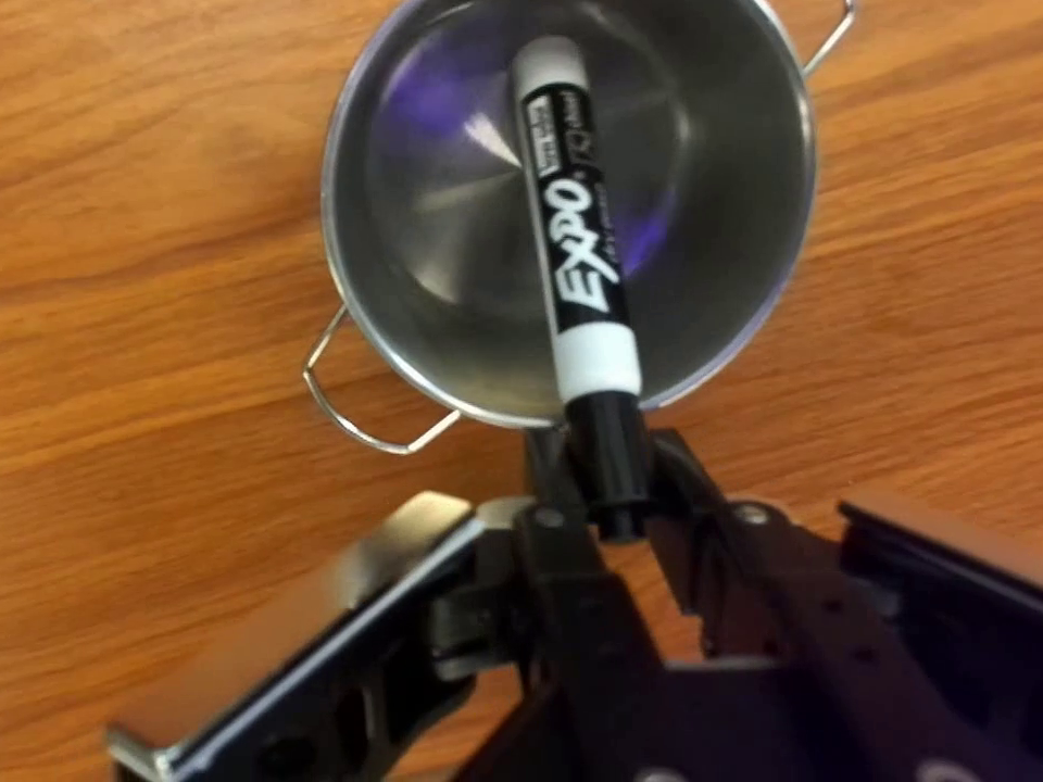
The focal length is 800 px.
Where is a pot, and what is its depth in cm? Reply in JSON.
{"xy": [748, 206], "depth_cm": 17.6}
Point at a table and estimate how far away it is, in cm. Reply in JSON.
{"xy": [53, 456], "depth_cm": 23.1}
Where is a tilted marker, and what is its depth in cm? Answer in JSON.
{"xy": [580, 244], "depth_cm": 16.4}
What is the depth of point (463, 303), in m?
0.217
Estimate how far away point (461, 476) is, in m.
0.241
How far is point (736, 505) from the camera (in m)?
0.130
